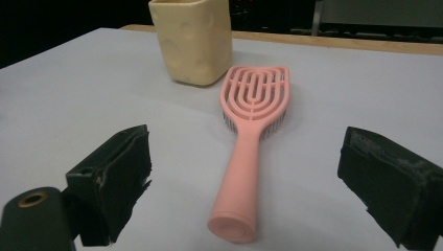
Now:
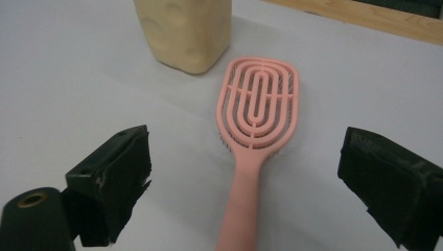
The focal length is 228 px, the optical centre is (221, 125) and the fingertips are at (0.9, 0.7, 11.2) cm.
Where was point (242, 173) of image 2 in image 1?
[243, 137]
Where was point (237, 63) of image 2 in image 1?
[237, 68]
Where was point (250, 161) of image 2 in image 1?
[250, 129]
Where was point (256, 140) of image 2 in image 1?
[255, 113]
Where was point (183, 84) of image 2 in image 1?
[193, 93]
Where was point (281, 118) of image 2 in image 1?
[275, 97]
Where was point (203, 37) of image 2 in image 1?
[209, 49]
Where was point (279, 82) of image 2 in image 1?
[273, 76]
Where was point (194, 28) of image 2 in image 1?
[202, 41]
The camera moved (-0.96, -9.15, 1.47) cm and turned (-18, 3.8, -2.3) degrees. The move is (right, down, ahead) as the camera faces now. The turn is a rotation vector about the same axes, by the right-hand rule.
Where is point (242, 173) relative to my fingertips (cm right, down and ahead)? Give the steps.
Match in image 1: (243, 137)
Lens distortion: small
Corrected for the turn = (243, 137) rotated by (18, -3.8, 2.3) degrees = (229, 65)
Disparity in y = 65 - 173 = -108 px
Pixels from centre = 65 - 125 = -60 px
Depth = (focal length × move down - pixels from centre × move ahead) / disparity = (228 × (-9.15) - (-60) × 1.47) / (-108) = (-2086.2 - (-88.2)) / (-108) = -1998 / (-108) = 18.5 cm
Right of the camera = (x - centre x) × depth / focal length = (242 - 221) × 18.5 / 228 = 1.7 cm
Down from the camera = (y - centre y) × depth / focal length = (173 - 125) × 18.5 / 228 = 3.9 cm
From the fingertips = (right, down, depth) - fingertips = (1.7, 3.9, 18.5) - (0.9, 0.7, 11.2) = (0.8, 3.2, 7.3) cm
Between the fingers? no
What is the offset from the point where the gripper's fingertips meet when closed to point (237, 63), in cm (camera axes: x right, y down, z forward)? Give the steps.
Match in image 1: (237, 68)
Lens distortion: small
Corrected for the turn = (237, 68) rotated by (18, -3.8, 2.3) degrees = (227, -17)
Disparity in y = -17 - 63 = -80 px
Pixels from centre = -17 - 125 = -142 px
Depth = (focal length × move down - pixels from centre × move ahead) / disparity = (228 × (-9.15) - (-142) × 1.47) / (-80) = (-2086.2 - (-208.74)) / (-80) = -1877.46 / (-80) = 23.5 cm
Right of the camera = (x - centre x) × depth / focal length = (237 - 221) × 23.5 / 228 = 1.6 cm
Down from the camera = (y - centre y) × depth / focal length = (63 - 125) × 23.5 / 228 = -6.4 cm
From the fingertips = (right, down, depth) - fingertips = (1.6, -6.4, 23.5) - (0.9, 0.7, 11.2) = (0.7, -7.1, 12.3) cm
Between the fingers? no
